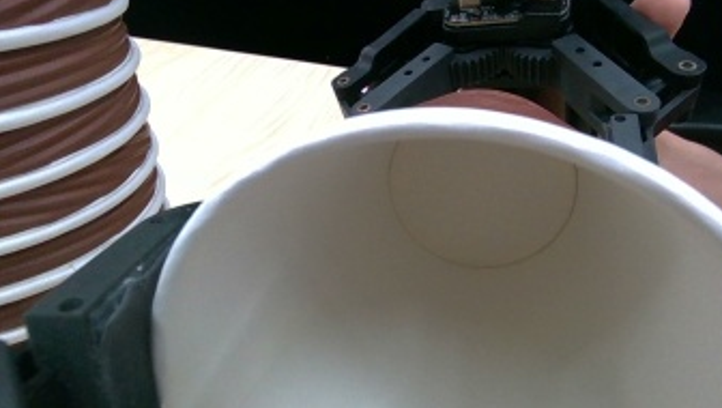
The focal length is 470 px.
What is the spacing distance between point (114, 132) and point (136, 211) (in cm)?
2.6

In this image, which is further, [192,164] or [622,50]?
[192,164]

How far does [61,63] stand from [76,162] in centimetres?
2.3

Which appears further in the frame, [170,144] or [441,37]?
[170,144]

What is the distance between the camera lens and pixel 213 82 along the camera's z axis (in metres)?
0.453

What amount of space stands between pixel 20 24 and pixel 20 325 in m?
0.069

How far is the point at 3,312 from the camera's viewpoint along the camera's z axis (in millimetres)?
118

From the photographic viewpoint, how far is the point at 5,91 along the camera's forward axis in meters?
0.098

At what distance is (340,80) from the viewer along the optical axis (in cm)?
18.1

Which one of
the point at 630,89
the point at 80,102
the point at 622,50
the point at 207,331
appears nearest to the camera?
the point at 207,331

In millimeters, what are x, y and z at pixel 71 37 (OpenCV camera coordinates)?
(-65, -38, 106)

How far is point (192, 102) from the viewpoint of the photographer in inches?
16.21

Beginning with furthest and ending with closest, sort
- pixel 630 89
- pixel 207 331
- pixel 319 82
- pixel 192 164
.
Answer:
pixel 319 82 > pixel 192 164 > pixel 630 89 > pixel 207 331

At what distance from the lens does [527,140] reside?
0.043m

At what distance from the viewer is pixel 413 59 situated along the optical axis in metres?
0.188

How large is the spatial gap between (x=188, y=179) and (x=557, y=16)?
243mm

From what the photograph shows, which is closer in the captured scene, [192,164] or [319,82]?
[192,164]

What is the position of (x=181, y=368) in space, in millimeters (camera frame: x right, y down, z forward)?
(-23, 21, 62)

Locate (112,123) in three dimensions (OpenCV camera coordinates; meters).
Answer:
(-0.064, -0.021, 0.123)

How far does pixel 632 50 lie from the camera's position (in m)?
0.153

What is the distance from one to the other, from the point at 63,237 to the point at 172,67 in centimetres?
40.4

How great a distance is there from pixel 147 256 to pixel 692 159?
255 mm

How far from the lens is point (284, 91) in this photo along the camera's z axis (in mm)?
451
